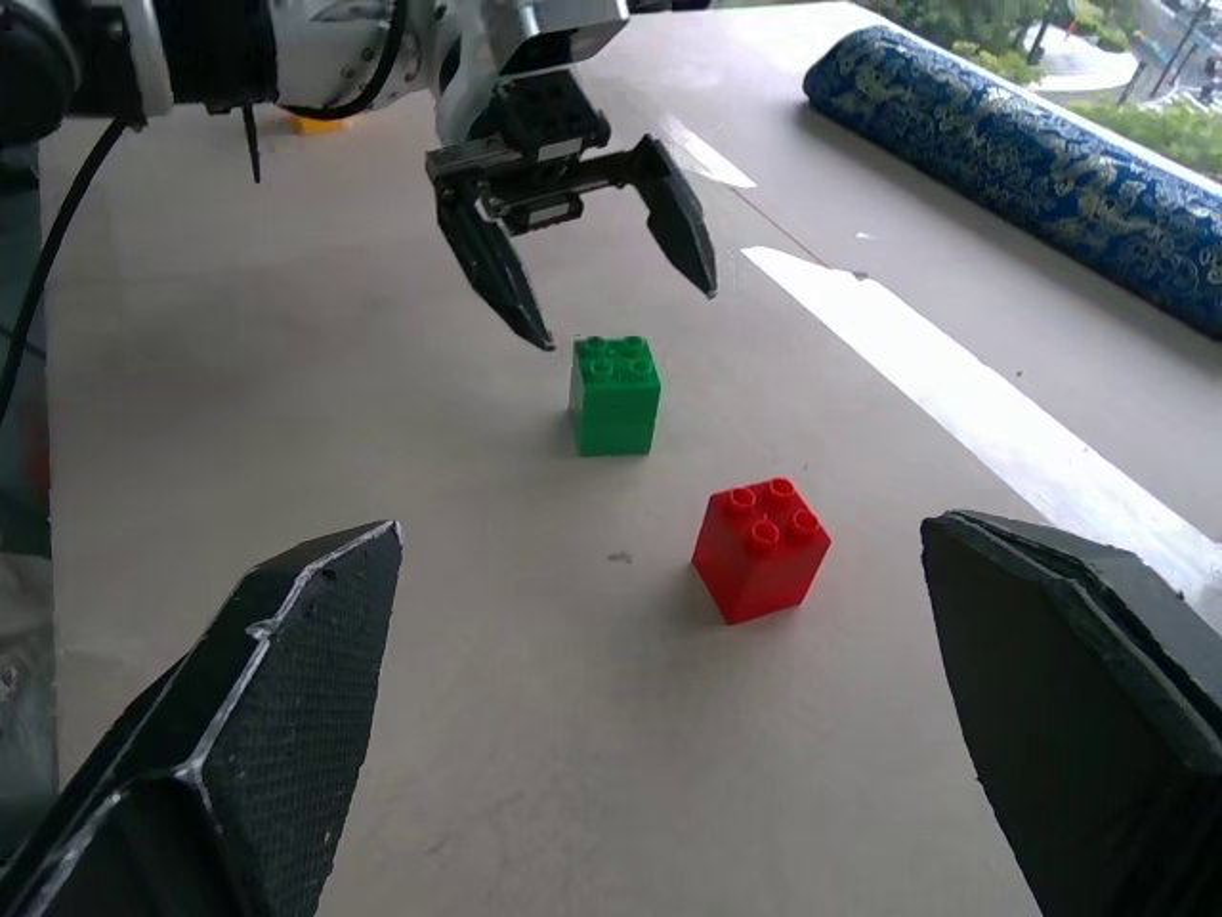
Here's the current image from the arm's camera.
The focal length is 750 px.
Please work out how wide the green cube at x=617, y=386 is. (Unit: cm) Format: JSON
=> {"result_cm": 3.3}
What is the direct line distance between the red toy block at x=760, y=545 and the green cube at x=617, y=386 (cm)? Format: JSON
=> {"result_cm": 8.4}
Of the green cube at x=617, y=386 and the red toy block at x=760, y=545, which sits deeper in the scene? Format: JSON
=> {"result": "green cube"}
